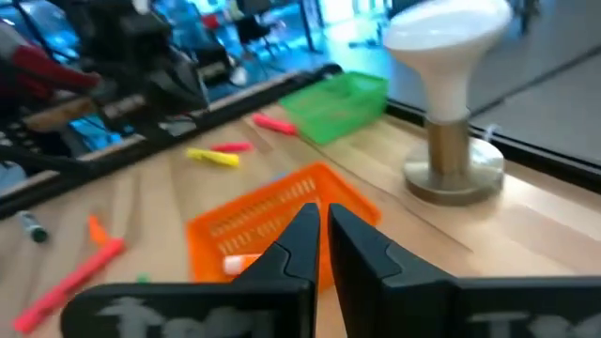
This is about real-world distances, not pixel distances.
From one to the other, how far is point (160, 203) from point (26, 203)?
1.014 feet

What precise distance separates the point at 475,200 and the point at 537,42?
11.037ft

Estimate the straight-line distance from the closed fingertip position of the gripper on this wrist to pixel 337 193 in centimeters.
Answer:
19.4

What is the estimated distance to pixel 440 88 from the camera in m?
0.265

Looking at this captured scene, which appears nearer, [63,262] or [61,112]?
[63,262]

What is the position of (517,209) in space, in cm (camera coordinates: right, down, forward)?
(20.1, 4.0, 27.7)

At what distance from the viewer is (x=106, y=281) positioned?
0.342 m

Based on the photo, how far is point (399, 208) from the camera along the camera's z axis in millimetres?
324

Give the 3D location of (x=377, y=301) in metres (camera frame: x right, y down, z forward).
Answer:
(0.016, 0.027, 0.061)

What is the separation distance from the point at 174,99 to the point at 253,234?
193 mm

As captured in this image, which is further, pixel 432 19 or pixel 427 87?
pixel 427 87

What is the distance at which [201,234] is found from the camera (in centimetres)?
29.6

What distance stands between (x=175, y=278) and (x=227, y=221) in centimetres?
8.6

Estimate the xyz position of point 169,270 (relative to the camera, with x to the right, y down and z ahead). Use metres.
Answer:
(-0.141, 0.114, 0.330)

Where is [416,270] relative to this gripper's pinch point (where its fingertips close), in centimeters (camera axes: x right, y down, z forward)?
(1.3, 0.3, -4.8)

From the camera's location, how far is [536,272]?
233mm

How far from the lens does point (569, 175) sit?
284 mm

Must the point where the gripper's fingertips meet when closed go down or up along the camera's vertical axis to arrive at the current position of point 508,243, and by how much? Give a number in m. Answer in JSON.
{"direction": "down", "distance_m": 0.047}

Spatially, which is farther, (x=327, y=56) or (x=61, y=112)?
(x=327, y=56)

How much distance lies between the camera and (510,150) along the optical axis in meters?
0.326

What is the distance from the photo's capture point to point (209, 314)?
3.4cm

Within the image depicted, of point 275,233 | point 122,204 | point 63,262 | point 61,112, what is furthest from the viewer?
point 61,112

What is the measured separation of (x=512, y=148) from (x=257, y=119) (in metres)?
0.414

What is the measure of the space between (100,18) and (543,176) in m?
0.523

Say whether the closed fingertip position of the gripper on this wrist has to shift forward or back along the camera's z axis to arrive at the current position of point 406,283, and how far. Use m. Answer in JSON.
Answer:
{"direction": "back", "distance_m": 0.053}

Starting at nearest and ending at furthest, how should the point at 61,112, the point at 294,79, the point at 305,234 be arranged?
the point at 305,234, the point at 294,79, the point at 61,112

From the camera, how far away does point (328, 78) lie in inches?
27.30
